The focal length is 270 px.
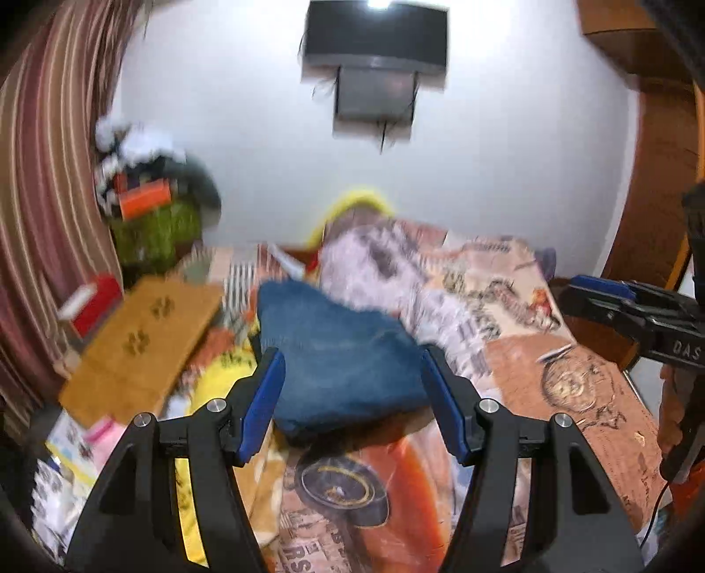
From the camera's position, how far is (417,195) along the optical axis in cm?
146.7

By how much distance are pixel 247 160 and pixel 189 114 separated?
0.510 metres

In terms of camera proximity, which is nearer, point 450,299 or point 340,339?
point 340,339

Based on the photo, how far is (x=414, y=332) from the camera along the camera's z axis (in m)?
0.556

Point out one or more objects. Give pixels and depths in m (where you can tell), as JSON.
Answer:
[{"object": "wall-mounted TV", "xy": [375, 39]}, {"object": "flat brown cardboard box", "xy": [141, 344], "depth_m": 0.493}, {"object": "folded blue denim garment", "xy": [339, 352], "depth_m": 0.365}]

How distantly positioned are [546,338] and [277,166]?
57.29 inches

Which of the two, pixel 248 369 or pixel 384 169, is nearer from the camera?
pixel 248 369

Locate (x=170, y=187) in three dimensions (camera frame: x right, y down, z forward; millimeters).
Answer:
(-934, -490, 1086)

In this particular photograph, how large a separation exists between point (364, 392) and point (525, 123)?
172.8 centimetres

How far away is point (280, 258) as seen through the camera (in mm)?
965

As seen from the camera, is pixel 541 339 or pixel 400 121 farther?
pixel 400 121

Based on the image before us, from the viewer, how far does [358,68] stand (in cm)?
102.4

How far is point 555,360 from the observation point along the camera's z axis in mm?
402

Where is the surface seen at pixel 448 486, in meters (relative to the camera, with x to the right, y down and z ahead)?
(0.127, 0.270, 0.270)

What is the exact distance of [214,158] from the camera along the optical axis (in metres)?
1.313

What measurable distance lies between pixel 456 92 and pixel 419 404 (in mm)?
1518

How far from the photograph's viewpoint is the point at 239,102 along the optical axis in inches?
45.27

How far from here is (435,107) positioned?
1.181 metres
